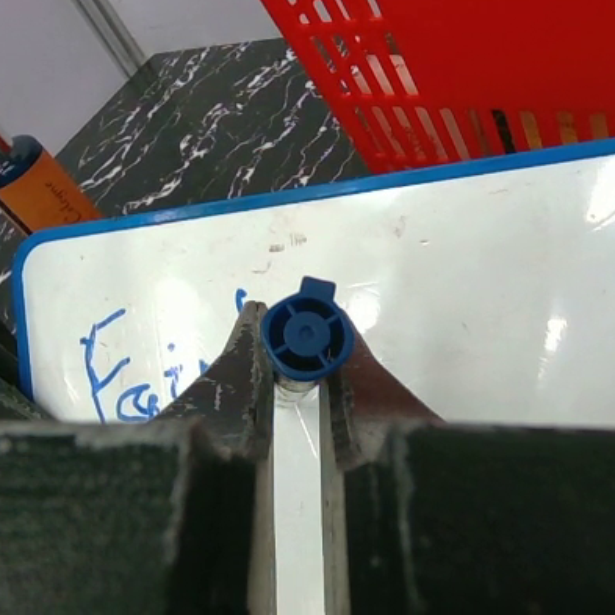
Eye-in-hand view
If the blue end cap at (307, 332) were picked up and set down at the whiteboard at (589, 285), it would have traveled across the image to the right.
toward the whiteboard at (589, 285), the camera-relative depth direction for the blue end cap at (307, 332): farther
